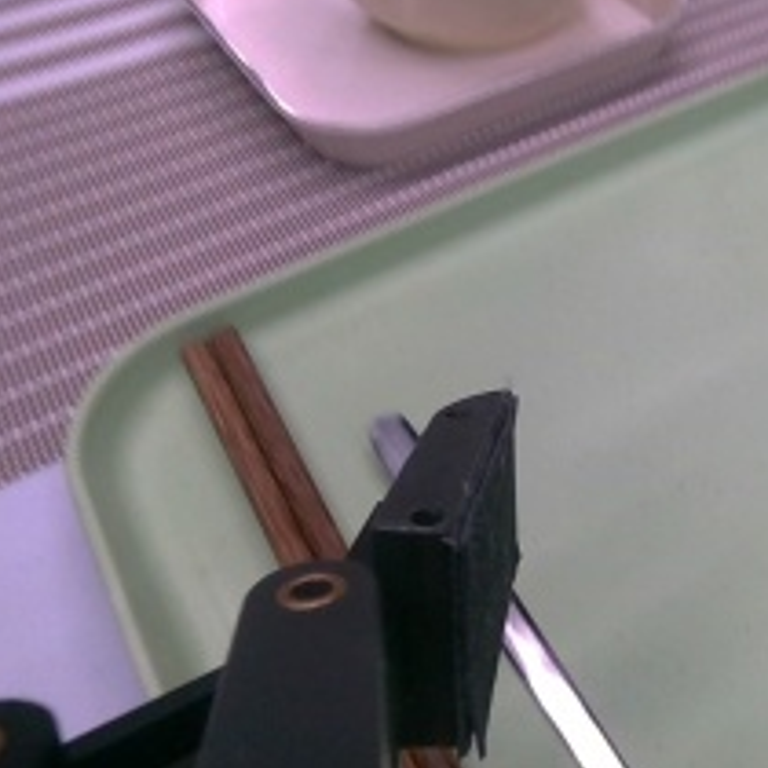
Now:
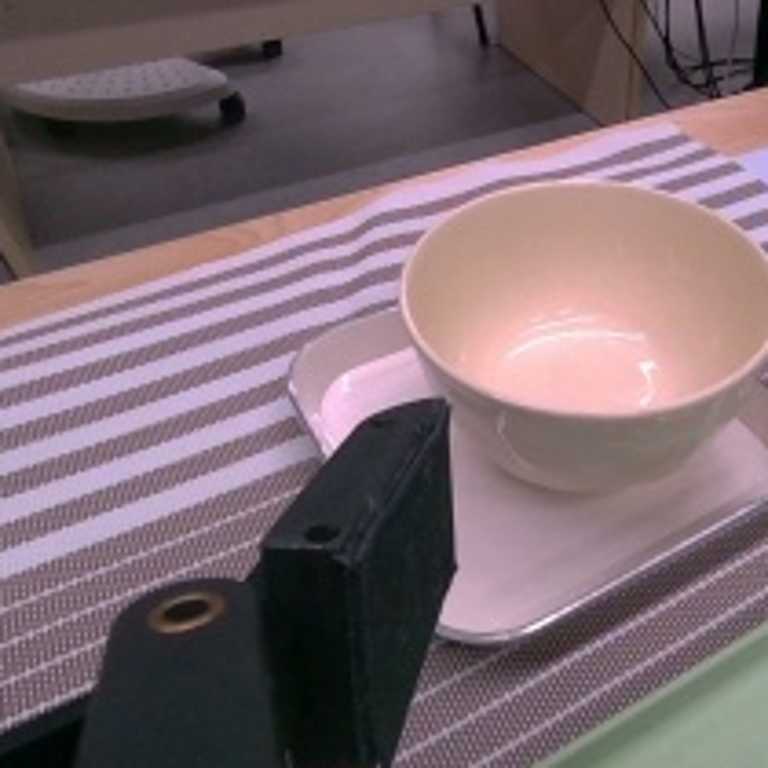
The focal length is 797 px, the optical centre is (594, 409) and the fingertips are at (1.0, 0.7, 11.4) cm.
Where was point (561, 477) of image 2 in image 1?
[442, 26]
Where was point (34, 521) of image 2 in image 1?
out of view
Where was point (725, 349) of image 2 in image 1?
out of view
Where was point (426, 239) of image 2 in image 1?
out of view
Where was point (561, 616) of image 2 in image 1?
[433, 112]
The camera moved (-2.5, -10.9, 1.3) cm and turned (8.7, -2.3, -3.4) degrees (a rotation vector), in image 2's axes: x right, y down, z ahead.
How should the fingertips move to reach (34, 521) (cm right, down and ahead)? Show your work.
Match in image 1: out of view, so can't triangulate
Estimated depth ~ 25.9 cm
Right of the camera ~ -18.4 cm
Down from the camera ~ 3.7 cm
Offset = (right, down, depth) - fingertips = (-18.4, 3.7, 25.9) - (1.0, 0.7, 11.4) = (-19.4, 3.0, 14.5) cm
If I closed now, would that point be between the fingertips? no
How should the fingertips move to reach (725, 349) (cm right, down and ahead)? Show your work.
Match in image 1: out of view, so can't triangulate
Estimated depth ~ 27.9 cm
Right of the camera = (x - centre x) * depth / focal length = (725 - 594) * 27.9 / 797 = 4.6 cm
Down from the camera = (y - centre y) * depth / focal length = (349 - 409) * 27.9 / 797 = -2.1 cm
Offset = (right, down, depth) - fingertips = (4.6, -2.1, 27.9) - (1.0, 0.7, 11.4) = (3.6, -2.8, 16.5) cm
If I closed now, would that point be between the fingertips? no
